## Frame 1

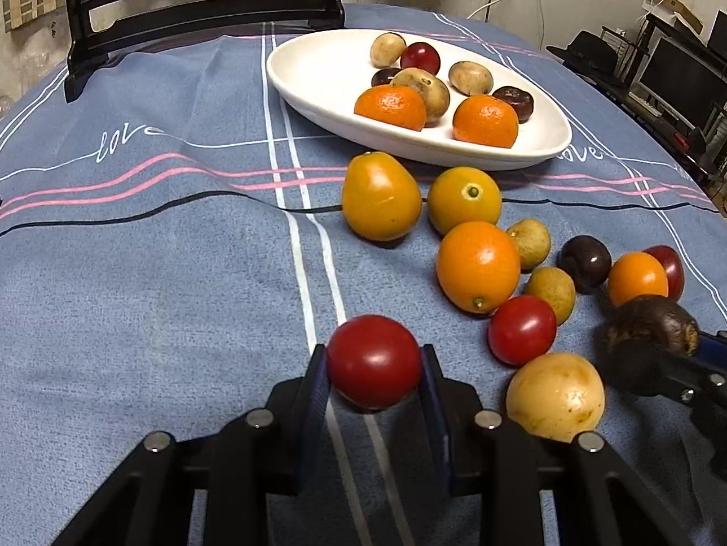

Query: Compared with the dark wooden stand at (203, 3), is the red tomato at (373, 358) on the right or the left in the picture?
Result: Right.
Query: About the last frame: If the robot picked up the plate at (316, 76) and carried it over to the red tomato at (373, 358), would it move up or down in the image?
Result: Down.
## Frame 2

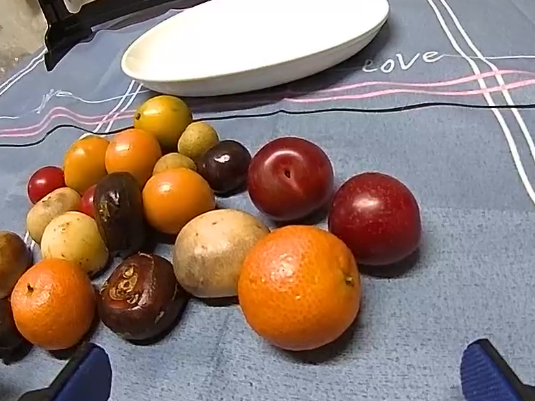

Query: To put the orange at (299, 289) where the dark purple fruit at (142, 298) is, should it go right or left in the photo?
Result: Left.
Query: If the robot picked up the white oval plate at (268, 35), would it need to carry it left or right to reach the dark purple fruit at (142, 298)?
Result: Left.
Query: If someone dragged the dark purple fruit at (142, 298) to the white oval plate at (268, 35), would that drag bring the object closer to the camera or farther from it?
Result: Farther.
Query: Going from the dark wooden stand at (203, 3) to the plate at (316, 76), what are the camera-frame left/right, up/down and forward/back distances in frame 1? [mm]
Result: Right by 161 mm, down by 162 mm, back by 34 mm.
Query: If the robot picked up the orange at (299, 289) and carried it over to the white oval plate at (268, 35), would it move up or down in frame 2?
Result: Up.
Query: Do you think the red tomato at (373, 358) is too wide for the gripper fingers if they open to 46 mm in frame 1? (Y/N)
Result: N.
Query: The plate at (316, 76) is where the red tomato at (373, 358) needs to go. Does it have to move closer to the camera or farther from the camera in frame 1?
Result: Farther.
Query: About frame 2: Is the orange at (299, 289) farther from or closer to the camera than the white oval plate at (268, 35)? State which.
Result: Closer.
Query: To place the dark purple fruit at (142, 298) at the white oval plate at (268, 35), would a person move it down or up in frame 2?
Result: Up.
